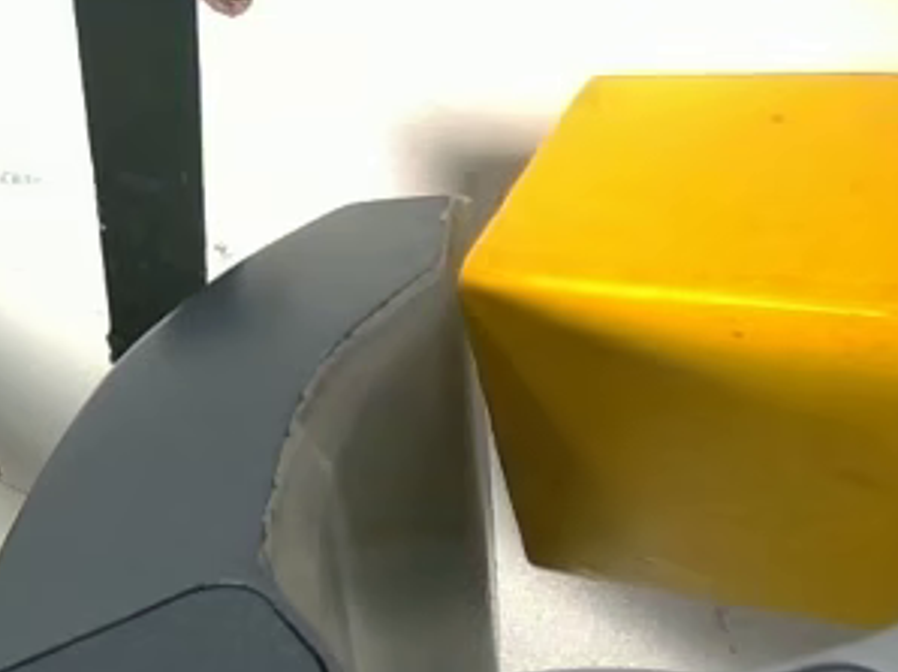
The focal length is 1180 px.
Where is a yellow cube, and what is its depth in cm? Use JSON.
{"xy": [709, 284], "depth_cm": 10.0}
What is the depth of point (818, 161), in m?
0.111
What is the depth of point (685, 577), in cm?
11.9
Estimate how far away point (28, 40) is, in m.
0.169
